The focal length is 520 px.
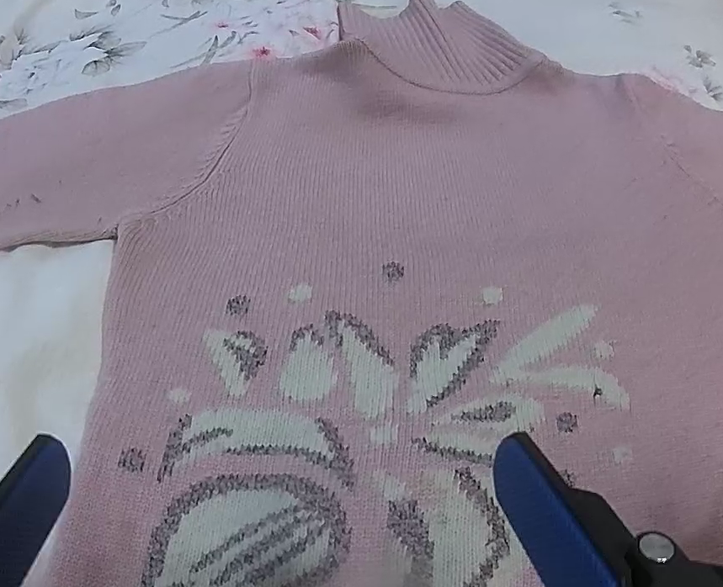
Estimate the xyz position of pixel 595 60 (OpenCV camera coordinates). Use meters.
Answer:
(0.231, -0.219, 0.420)

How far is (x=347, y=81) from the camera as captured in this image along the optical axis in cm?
37.4

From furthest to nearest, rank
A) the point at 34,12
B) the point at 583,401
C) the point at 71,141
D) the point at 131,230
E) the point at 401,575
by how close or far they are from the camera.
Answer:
the point at 34,12
the point at 71,141
the point at 131,230
the point at 583,401
the point at 401,575

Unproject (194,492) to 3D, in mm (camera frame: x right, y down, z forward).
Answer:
(-69, 85, 198)

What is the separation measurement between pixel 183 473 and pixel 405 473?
96mm

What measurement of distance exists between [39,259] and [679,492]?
0.382m

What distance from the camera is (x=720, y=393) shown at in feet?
0.776

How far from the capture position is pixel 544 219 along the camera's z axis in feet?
1.017

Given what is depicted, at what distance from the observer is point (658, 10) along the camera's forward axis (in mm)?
483

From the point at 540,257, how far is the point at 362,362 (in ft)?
0.420

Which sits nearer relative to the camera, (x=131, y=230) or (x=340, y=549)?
(x=340, y=549)

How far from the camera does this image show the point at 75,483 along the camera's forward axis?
193 mm

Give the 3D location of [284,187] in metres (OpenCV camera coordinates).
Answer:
(-0.047, -0.066, 0.312)

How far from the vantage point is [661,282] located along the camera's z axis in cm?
28.4

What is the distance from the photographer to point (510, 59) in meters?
0.400

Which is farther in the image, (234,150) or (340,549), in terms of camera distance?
(234,150)

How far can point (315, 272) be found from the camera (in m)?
0.276

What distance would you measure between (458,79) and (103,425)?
0.364 metres

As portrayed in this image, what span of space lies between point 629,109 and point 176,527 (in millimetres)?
439

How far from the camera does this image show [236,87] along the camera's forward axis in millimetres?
367

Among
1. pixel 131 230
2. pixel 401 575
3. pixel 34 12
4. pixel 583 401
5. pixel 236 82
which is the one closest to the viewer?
pixel 401 575

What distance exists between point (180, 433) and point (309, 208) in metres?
0.153

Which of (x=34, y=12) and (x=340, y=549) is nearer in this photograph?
(x=340, y=549)
